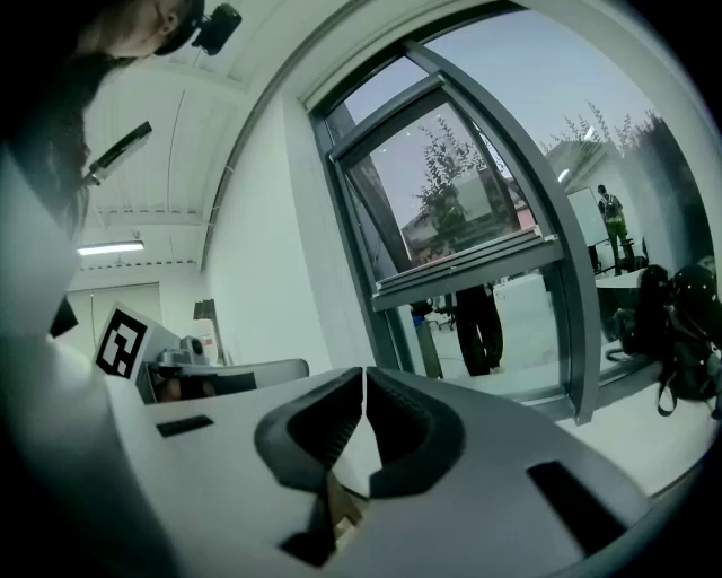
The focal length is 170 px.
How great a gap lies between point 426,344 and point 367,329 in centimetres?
98.6

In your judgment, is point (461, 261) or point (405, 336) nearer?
point (461, 261)

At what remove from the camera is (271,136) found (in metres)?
0.771

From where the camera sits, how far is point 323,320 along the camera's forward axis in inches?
22.89

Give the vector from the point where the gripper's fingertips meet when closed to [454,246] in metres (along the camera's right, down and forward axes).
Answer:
(0.339, -0.188, 0.455)

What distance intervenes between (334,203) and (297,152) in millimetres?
335

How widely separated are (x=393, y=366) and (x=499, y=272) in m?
0.612

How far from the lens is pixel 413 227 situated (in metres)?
0.647

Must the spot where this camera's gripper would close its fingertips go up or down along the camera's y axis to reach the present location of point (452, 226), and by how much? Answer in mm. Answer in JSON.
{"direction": "up", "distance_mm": 261}

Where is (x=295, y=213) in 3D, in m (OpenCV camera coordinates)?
(-0.259, -0.275, 0.615)

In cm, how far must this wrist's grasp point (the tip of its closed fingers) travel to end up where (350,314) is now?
59.6

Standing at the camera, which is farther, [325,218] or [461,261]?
[325,218]

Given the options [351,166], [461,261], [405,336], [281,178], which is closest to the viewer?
[461,261]

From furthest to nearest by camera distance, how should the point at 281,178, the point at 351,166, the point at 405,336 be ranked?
1. the point at 405,336
2. the point at 351,166
3. the point at 281,178

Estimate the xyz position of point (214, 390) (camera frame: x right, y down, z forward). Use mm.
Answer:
(-107, 77, 90)

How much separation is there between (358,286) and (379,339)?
26.0cm

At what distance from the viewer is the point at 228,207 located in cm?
135.3

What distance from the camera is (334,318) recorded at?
625 mm

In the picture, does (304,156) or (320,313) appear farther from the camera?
(304,156)

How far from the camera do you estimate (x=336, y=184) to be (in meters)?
0.823

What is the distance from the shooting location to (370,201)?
75.1 centimetres

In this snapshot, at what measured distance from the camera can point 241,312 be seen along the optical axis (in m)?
1.127

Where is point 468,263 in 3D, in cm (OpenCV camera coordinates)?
(36.0, -6.9, 51.8)

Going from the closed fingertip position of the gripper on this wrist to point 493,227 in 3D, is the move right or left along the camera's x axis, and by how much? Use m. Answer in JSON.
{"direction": "right", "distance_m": 0.445}

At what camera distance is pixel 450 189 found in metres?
0.539

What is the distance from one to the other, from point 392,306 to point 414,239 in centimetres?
29.1

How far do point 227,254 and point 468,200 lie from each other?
1.837 meters
